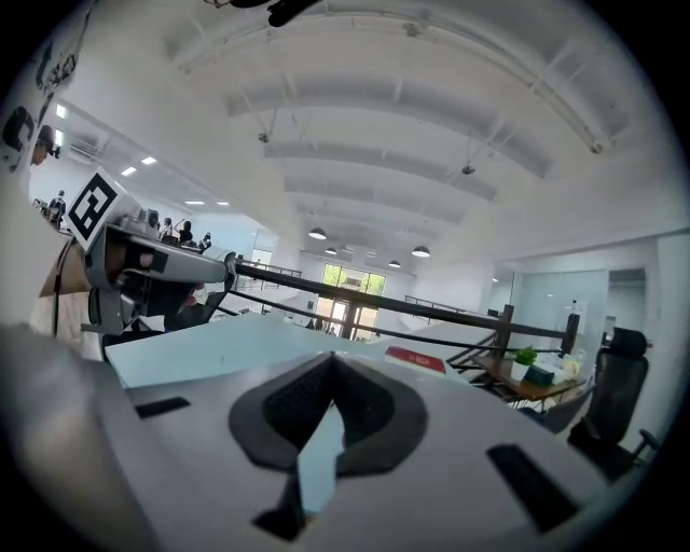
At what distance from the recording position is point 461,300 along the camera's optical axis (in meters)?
4.071

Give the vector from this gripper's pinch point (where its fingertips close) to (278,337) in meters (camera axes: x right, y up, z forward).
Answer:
(-0.278, -0.251, 0.625)

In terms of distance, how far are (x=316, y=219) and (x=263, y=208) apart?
2287 millimetres

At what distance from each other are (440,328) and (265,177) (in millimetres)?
5512

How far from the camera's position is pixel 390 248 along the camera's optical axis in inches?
252.41

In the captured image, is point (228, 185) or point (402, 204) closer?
point (228, 185)

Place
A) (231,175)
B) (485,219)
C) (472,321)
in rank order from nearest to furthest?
(472,321), (231,175), (485,219)

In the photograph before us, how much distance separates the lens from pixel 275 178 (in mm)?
4191

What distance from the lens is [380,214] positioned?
513.3cm

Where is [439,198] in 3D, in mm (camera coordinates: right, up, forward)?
(2769, 2080, 3805)

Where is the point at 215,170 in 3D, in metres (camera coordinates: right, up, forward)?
(-2.440, 2.070, 2.453)

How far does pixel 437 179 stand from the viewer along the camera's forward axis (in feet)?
10.255

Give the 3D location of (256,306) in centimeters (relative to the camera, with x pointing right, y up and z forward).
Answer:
(-243.1, -94.6, 450.8)

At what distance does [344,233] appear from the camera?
6.357 metres

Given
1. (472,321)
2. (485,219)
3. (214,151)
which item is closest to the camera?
(472,321)

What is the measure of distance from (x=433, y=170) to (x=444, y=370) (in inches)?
161.09

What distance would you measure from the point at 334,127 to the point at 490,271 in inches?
194.66

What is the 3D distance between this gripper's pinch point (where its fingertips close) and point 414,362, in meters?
0.717

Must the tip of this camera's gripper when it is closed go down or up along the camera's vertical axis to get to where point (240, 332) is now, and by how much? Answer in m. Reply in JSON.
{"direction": "down", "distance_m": 0.212}

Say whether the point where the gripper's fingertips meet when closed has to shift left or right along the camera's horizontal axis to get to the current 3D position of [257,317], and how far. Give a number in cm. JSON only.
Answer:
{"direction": "left", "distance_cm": 48.7}

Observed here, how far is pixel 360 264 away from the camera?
672.1cm

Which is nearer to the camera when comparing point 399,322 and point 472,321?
point 472,321

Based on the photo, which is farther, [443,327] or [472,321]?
[443,327]

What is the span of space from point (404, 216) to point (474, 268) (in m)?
2.657

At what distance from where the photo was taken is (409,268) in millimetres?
6495

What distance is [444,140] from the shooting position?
6.970 feet

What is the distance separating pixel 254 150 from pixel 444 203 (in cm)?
510.8
